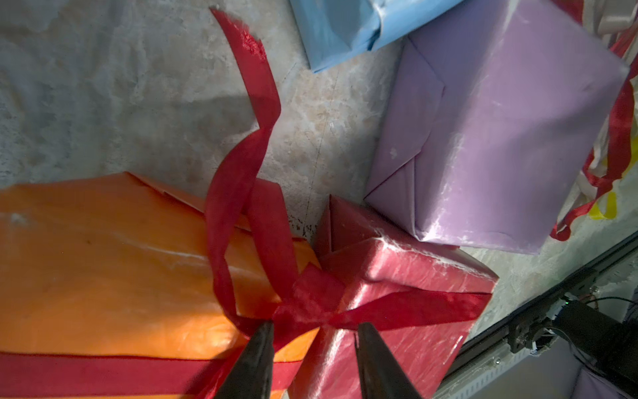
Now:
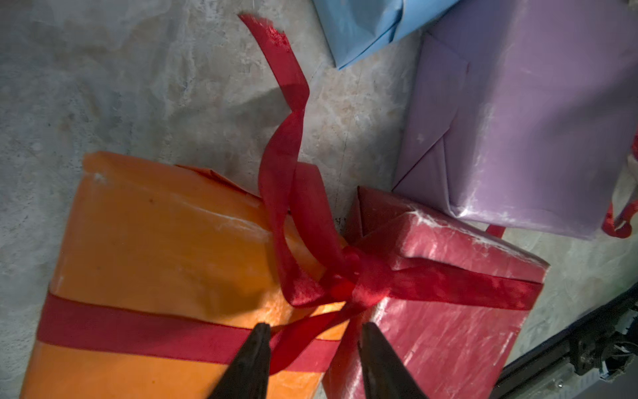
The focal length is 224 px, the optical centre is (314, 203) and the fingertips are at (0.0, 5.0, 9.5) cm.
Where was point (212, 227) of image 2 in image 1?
[163, 266]
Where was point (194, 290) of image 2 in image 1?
[146, 329]
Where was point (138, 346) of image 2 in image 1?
[82, 388]
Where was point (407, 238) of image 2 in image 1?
[372, 263]
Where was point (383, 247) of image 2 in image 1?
[349, 268]
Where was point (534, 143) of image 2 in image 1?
[496, 172]
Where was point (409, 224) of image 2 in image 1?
[374, 249]
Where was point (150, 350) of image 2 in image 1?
[97, 390]
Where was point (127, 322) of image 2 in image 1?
[68, 367]
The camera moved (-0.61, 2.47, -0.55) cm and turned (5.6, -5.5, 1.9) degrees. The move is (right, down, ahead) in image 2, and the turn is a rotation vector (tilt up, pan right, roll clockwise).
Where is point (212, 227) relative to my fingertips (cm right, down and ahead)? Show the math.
Match in image 1: (163, 266)
Lens distortion: small
Without the rotation = (163, 266) rotated by (-5.6, 5.5, -1.9) degrees = (191, 291)
Shift in y = 291 − 227 = 64 px
Pixels from centre = 291 − 203 = 88 px
Depth = (focal length × move down − pixels from centre × move ahead) ÷ shift = (224 × 2.47 − 88 × (-0.55)) ÷ 64 = (553.28 − (-48.4)) ÷ 64 = 601.68 ÷ 64 = 9.4 cm
Right of the camera = (x − centre x) × depth ÷ focal length = (212 − 314) × 9.4 ÷ 224 = -4.3 cm
Down from the camera = (y − centre y) × depth ÷ focal length = (227 − 203) × 9.4 ÷ 224 = 1.0 cm
From the fingertips = (right, down, depth) − fingertips = (-4.3, 1.0, 9.4) − (0.0, 5.0, 9.5) = (-4.3, -4.0, -0.1) cm
If I closed now, would that point be between the fingertips? no
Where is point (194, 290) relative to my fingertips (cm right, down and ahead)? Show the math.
Match in image 1: (146, 329)
Lens distortion: small
Without the rotation = (146, 329) rotated by (-5.6, 5.5, -1.9) degrees = (173, 355)
Shift in y = 355 − 290 = 65 px
Pixels from centre = 355 − 203 = 152 px
Depth = (focal length × move down − pixels from centre × move ahead) ÷ shift = (224 × 2.47 − 152 × (-0.55)) ÷ 65 = (553.28 − (-83.6)) ÷ 65 = 636.88 ÷ 65 = 9.8 cm
Right of the camera ≈ -5.3 cm
Down from the camera ≈ 3.6 cm
From the fingertips = (right, down, depth) − fingertips = (-5.3, 3.6, 9.8) − (0.0, 5.0, 9.5) = (-5.3, -1.4, 0.3) cm
If I closed now, would that point be between the fingertips? no
